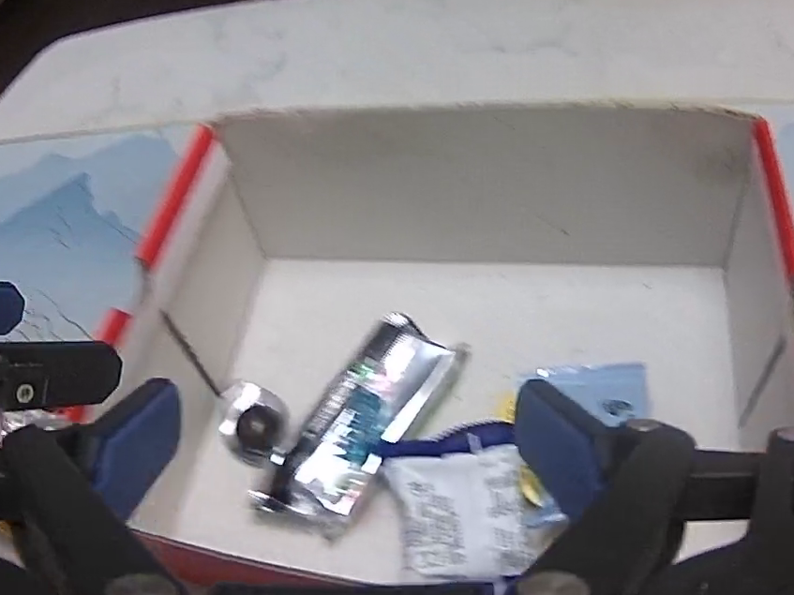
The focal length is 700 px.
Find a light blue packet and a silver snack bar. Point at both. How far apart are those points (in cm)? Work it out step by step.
Light blue packet: at (600, 388), depth ≈ 30.5 cm
Silver snack bar: at (366, 416), depth ≈ 31.8 cm
Difference across the image ≈ 10.9 cm
Depth difference = 31.8 − 30.5 = 1.3 cm
Distance = √(difference across the image² + depth difference²) = √(10.9² + 1.3²) = 11.0 cm
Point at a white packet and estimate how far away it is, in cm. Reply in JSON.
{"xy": [459, 514], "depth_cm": 27.9}
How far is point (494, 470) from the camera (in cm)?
28.8
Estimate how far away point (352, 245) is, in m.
0.41
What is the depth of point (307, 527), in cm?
30.9
